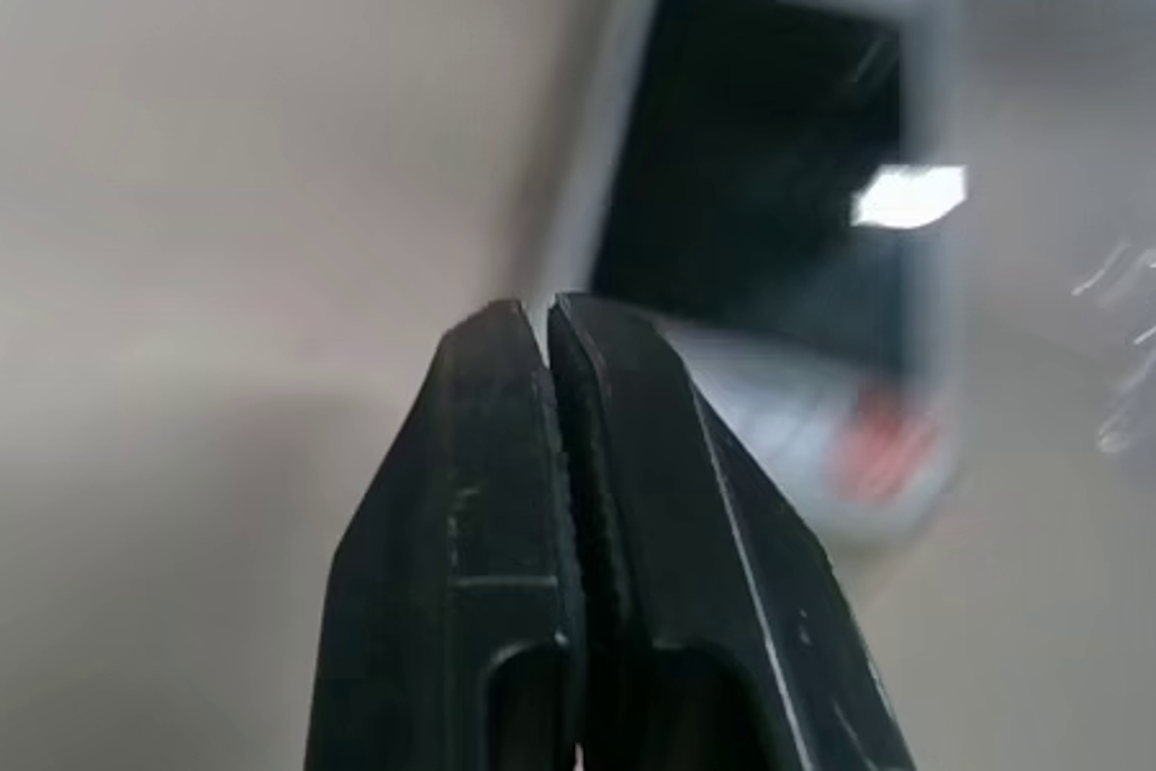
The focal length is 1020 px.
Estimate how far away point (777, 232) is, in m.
0.171
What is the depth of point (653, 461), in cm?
6.7
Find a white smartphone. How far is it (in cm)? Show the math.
Position in the image: (764, 191)
Edges: (573, 156), (960, 261)
Span in pixels = √((960 − 573)² + (261 − 156)²) = 401 px
True span ≈ 7.2 cm
Distance = focal length × true span / span in pixels = 1020 × 7.2 / 401 = 18.3 cm
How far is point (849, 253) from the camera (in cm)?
17.2
